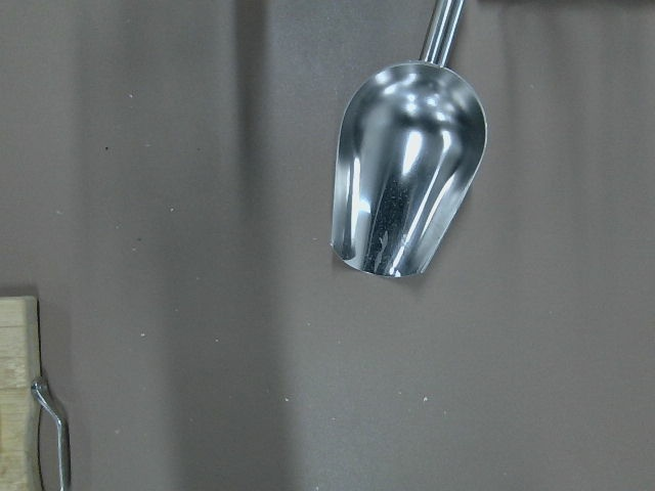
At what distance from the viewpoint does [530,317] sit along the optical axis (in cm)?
35.1

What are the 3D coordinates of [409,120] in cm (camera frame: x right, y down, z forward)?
(5.5, -8.4, 32.0)

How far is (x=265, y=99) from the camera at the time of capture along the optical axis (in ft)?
1.164

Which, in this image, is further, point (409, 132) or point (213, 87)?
point (213, 87)

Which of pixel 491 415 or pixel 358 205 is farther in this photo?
pixel 491 415

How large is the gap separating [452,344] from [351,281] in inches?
3.47

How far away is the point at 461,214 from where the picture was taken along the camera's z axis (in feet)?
1.156

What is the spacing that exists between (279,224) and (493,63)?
200mm

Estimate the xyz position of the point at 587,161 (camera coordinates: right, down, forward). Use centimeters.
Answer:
(19.2, -6.2, 35.1)

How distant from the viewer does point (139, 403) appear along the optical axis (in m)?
0.354

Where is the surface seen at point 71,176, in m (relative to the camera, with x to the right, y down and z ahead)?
(-0.194, -0.051, 0.356)

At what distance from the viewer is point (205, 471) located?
13.88 inches

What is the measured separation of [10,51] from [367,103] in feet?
0.905

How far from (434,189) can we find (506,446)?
0.651ft

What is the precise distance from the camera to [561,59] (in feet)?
1.156

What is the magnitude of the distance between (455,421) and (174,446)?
210 millimetres

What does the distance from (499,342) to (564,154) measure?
0.147 metres

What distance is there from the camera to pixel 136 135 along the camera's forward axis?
356 mm

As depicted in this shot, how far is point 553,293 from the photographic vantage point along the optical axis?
0.351 m

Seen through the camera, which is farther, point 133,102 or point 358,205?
point 133,102

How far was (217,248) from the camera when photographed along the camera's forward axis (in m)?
0.354
